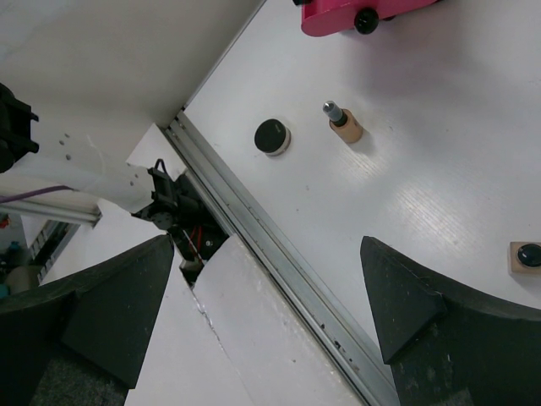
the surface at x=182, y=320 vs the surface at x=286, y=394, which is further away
surface at x=182, y=320
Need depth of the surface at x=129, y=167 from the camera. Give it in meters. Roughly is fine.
0.51
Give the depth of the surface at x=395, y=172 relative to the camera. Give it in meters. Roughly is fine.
0.48
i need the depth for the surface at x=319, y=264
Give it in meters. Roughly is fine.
0.52
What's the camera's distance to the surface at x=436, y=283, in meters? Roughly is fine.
0.09
